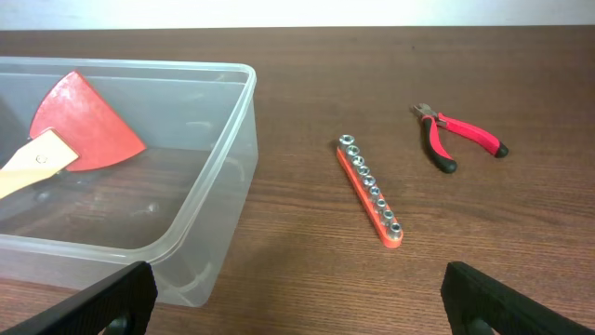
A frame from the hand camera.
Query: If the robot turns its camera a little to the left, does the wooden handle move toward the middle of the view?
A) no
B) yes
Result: B
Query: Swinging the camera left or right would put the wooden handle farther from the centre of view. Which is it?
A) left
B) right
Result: B
